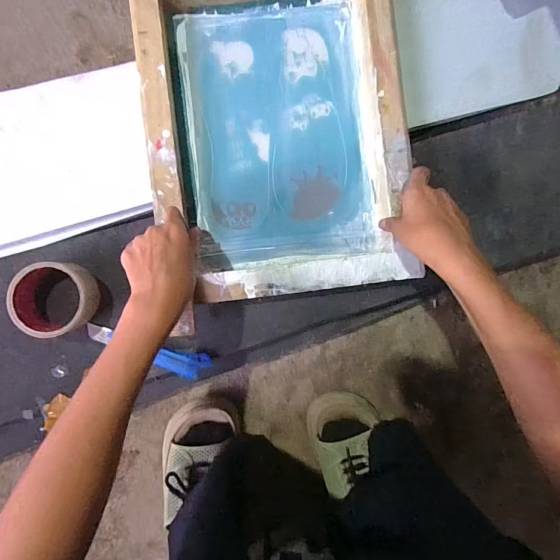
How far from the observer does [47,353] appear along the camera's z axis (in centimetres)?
40.3

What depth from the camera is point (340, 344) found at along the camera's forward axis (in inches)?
20.86

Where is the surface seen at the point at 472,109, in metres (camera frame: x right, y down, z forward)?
(0.253, -0.229, 0.470)

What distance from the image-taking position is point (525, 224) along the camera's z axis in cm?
48.2

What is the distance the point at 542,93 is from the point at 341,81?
0.931 ft

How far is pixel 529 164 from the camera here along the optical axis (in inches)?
18.85

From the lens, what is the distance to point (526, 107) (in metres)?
0.487

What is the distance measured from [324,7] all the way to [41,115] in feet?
1.305

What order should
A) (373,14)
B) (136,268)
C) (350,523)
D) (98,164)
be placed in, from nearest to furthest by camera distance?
(136,268), (373,14), (98,164), (350,523)

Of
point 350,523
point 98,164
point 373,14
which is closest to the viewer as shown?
point 373,14

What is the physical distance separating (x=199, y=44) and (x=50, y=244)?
32.9 centimetres

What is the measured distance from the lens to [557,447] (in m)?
0.274

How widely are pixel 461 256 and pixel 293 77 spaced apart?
31.0cm

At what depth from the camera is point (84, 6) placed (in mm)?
454

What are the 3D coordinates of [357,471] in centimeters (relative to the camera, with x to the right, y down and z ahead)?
(9.7, 24.9, 48.0)

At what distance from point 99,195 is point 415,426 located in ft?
1.925

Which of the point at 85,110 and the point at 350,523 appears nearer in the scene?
the point at 85,110

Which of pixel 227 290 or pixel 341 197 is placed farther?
pixel 341 197

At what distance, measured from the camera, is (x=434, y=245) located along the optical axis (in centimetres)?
32.4

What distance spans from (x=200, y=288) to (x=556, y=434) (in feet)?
1.102

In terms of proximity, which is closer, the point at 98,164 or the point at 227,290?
the point at 227,290

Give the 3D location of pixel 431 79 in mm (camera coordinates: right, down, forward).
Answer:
(201, -272, 467)

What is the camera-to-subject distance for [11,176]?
423 mm
